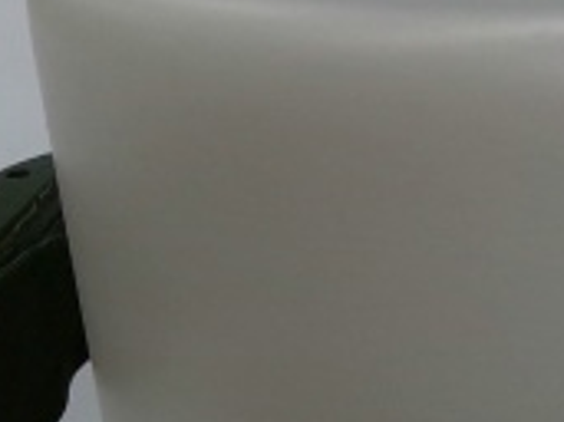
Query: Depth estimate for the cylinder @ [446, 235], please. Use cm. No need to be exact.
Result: 6cm
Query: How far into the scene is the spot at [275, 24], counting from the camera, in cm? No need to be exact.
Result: 5cm
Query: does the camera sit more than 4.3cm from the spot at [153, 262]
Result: yes
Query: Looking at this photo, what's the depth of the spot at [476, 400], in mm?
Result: 61mm
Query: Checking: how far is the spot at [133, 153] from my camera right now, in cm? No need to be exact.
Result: 6cm
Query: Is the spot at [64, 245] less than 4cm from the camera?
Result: no
